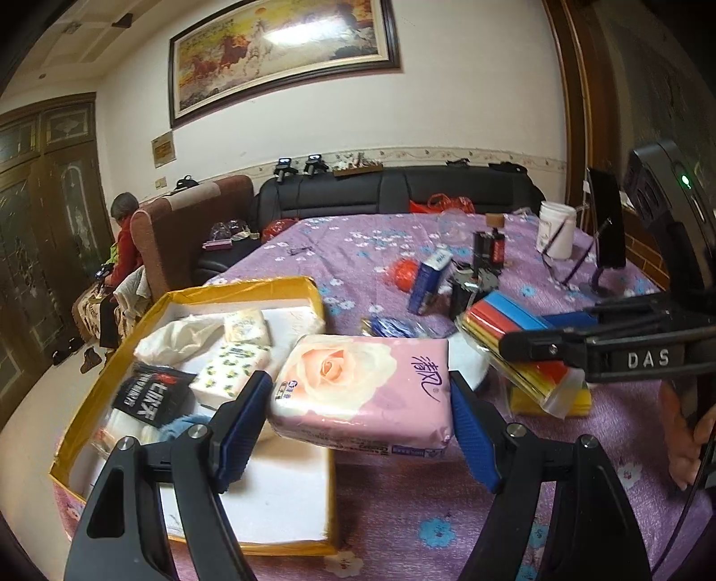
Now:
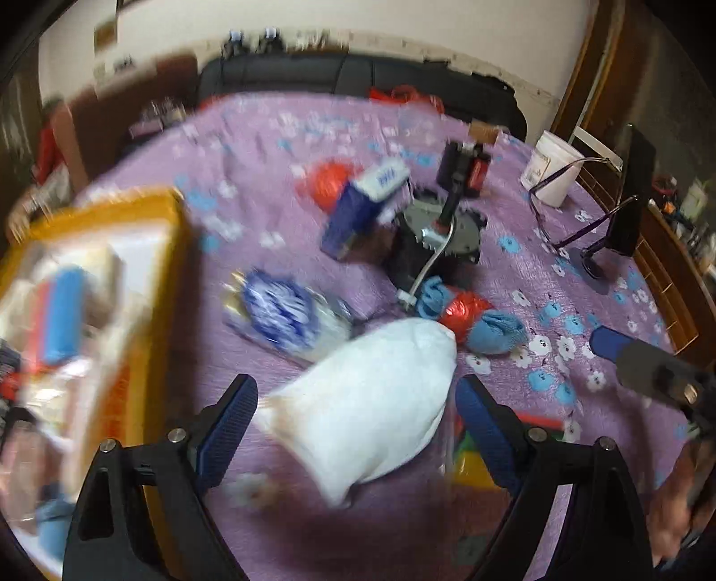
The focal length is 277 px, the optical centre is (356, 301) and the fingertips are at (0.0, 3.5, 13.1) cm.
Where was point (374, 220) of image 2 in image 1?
[438, 285]
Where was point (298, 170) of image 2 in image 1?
[379, 269]
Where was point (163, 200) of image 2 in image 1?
[301, 281]
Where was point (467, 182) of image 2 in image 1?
[492, 258]
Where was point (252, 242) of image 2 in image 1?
[362, 309]
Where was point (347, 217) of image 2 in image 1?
[422, 284]
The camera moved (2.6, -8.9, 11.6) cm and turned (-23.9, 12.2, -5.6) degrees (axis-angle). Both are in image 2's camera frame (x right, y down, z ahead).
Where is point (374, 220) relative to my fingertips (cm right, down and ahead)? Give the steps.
In image 1: (438, 285)
Lens distortion: small
Without the rotation = (438, 285) rotated by (23.9, -12.2, 5.6) degrees = (389, 168)
Shift in y = 168 - 220 = -52 px
Pixels from centre = 168 - 301 = -133 px
Depth = (focal length * move down - pixels from centre * move ahead) / shift = (277 * (-8.9) - (-133) * 11.6) / (-52) = (-2465.3 - (-1542.8)) / (-52) = -922.5 / (-52) = 17.7 cm
Right of the camera: about 1.2 cm
Down from the camera: about -5.3 cm
Offset = (right, down, depth) - fingertips = (1.2, -5.3, 17.7) - (0.0, 3.5, 13.1) = (1.2, -8.8, 4.6) cm
Would the fingertips close on that exact spot? no
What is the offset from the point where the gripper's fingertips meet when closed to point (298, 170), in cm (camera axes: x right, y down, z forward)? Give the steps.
In image 1: (379, 269)
Lens distortion: too large to triangulate
Depth by eye: about 28.7 cm
Right of the camera: about -6.7 cm
Down from the camera: about -15.0 cm
Offset = (right, down, depth) - fingertips = (-6.7, -15.0, 28.7) - (0.0, 3.5, 13.1) = (-6.7, -18.5, 15.6) cm
Would the fingertips close on that exact spot? no
